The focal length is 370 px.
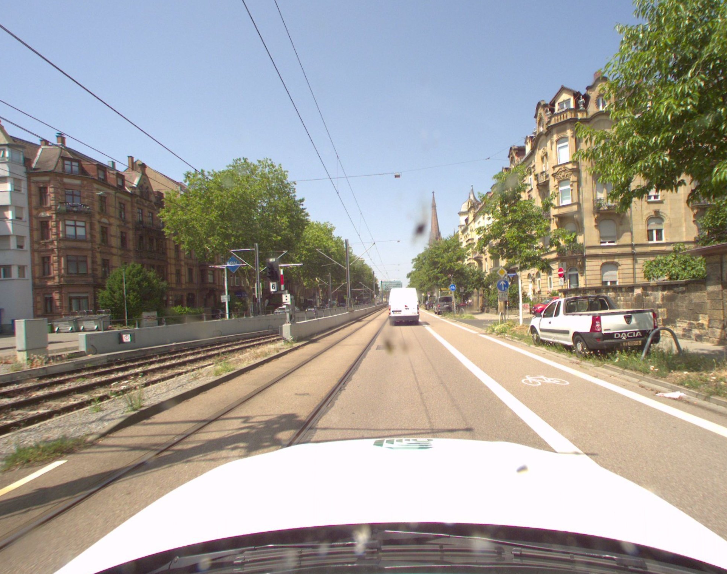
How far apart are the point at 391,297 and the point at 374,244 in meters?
9.52

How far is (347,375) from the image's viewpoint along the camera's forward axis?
7.80m

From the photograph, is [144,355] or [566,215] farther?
[566,215]

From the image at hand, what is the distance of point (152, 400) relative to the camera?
19.3 ft

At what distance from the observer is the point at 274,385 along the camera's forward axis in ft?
23.5

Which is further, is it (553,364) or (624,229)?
(624,229)

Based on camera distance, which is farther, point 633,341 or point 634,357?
point 633,341

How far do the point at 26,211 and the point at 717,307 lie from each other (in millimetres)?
53067

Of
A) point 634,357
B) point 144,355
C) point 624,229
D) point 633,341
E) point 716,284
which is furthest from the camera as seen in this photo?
point 624,229

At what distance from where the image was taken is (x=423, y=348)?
38.7 feet

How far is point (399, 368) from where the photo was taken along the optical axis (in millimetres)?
8386

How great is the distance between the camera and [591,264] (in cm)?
2933

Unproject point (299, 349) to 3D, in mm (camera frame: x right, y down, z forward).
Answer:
(-2135, 2162, 12931)

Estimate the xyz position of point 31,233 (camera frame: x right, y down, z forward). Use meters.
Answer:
(-32.45, -5.16, 39.94)

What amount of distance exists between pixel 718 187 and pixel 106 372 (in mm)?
15509

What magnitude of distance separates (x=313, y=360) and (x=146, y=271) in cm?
3681

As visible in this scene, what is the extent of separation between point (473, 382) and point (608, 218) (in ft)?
99.7

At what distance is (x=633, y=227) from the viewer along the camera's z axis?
29.2 metres

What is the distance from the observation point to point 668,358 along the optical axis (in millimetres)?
6684

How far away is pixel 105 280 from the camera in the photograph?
4300cm

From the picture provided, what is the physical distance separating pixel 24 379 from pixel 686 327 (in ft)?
63.0

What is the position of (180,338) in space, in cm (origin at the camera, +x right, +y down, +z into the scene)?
(-994, 283, 2123)

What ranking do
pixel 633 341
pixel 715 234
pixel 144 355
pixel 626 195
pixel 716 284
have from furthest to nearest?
pixel 144 355 → pixel 715 234 → pixel 716 284 → pixel 633 341 → pixel 626 195
